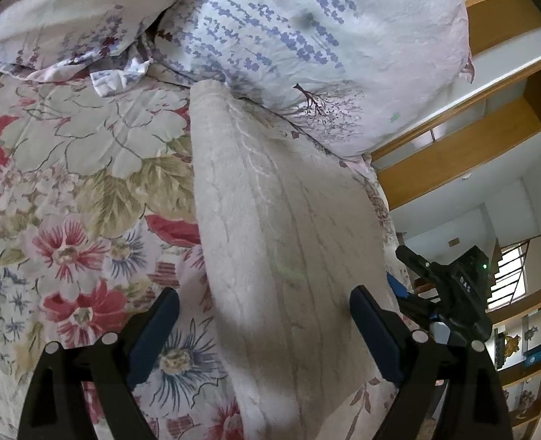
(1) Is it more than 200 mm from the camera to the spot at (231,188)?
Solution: no
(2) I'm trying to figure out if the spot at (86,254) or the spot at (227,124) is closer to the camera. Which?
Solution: spot at (86,254)
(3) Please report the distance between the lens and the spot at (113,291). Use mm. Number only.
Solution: 94
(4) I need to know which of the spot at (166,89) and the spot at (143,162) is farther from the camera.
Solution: spot at (166,89)
